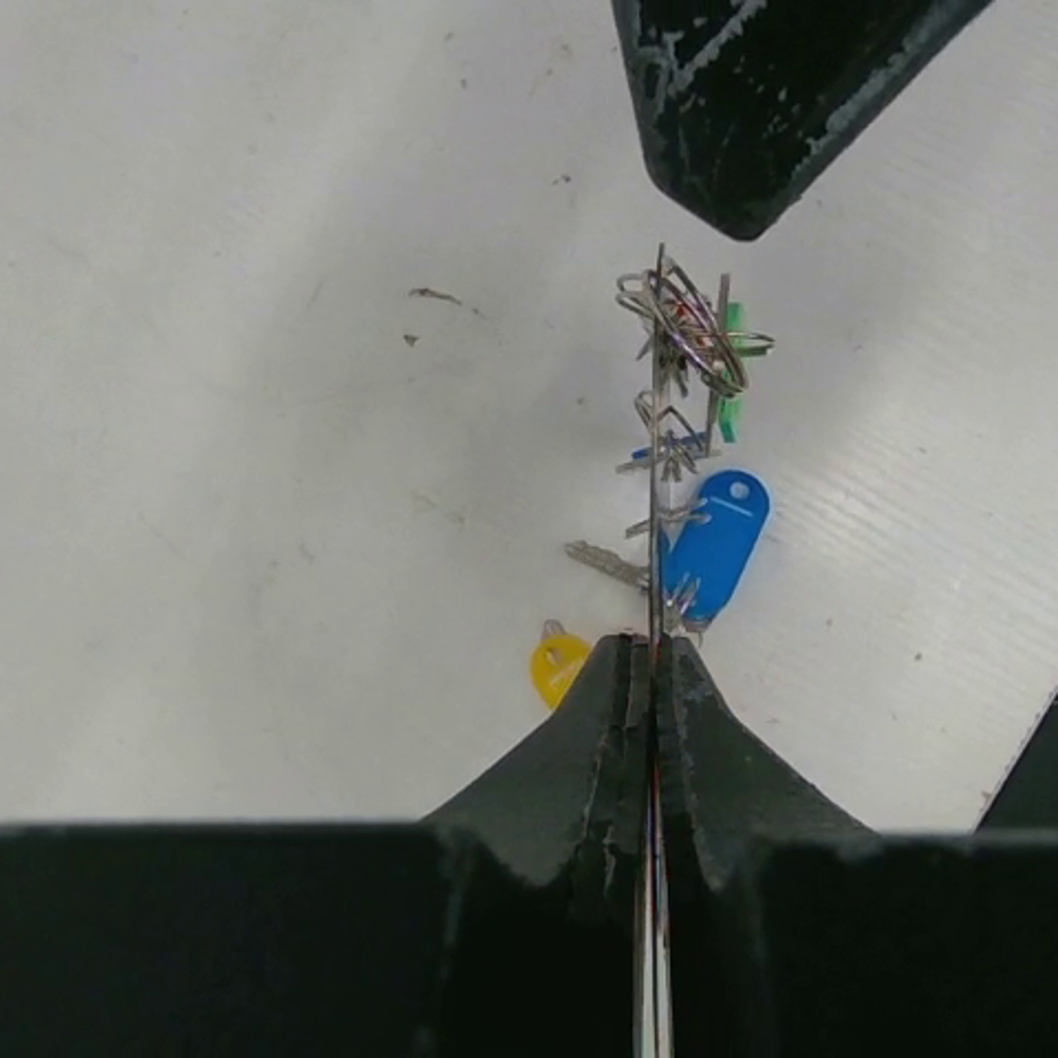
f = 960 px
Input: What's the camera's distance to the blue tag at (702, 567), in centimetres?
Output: 29.7 centimetres.
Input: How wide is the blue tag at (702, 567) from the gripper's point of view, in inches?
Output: 0.9 inches.
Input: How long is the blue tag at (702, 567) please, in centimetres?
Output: 4.1 centimetres.
